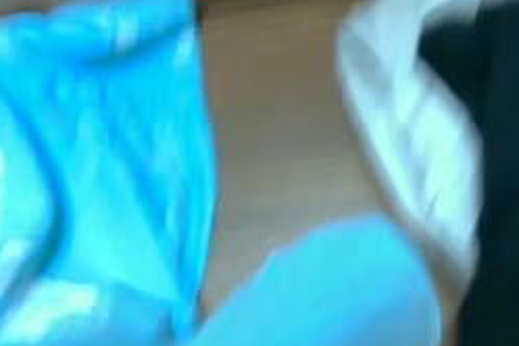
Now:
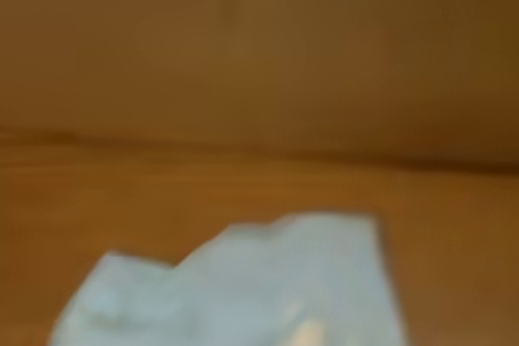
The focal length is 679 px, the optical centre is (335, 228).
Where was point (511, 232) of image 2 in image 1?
[286, 41]
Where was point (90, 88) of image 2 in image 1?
out of view
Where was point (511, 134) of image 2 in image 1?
out of view
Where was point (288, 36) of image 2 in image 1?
out of view
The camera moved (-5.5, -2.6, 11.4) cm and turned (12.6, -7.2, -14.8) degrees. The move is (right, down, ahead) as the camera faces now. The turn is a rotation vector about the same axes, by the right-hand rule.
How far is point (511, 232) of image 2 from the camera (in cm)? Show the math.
Match in image 1: (286, 41)
Lens distortion: small
With the camera's turn undone = (286, 41) rotated by (-12.6, 7.2, 14.8) degrees = (400, 198)
Disparity in x = 400 − 511 = -111 px
Pixels from centre = 400 − 335 = 65 px
Depth = (focal length × move right − pixels from centre × move ahead) / disparity = (679 × (-5.5) − 65 × 11.4) / (-111) = (-3734.5 − 741) / (-111) = -4475.5 / (-111) = 40.3 cm
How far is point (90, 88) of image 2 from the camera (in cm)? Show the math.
Match in image 1: out of view, so can't triangulate
Depth by eye ≈ 38.2 cm
